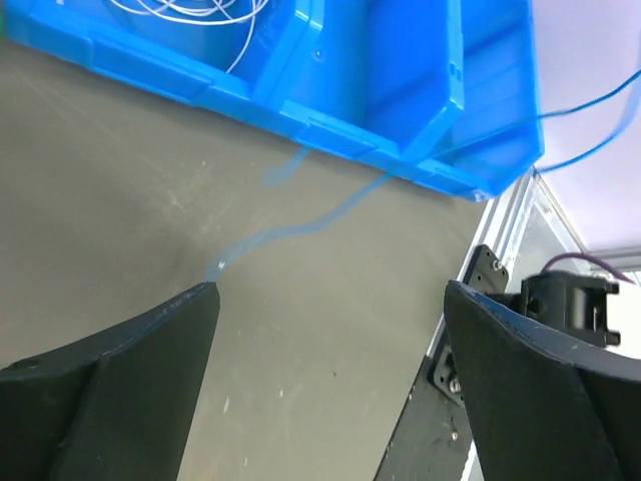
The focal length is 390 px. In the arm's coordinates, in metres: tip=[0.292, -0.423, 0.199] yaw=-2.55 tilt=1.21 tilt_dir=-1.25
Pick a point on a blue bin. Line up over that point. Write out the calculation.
Blue bin: pixel (176, 60)
Going straight down, the gripper lands at: (193, 315)
Error right in the picture ~ -0.044 m
Error up in the picture ~ 0.157 m
Picture right, in the arm's axes = (cos(yaw), sin(yaw)) = (cos(-2.55), sin(-2.55)) = (-0.830, -0.558)
Picture up, in the arm's axes = (-sin(yaw), cos(yaw)) = (0.558, -0.830)
Move = error right * picture right + error up * picture up = -0.044 * (-0.830, -0.558) + 0.157 * (0.558, -0.830) = (0.124, -0.106) m
Goal = tip + move = (0.292, -0.423) + (0.124, -0.106) = (0.416, -0.529) m
Length of the move = sqrt(0.124**2 + (-0.106)**2) = 0.163 m
Lined up before moving (within 0.02 m)? 0.163 >= 0.02, so no
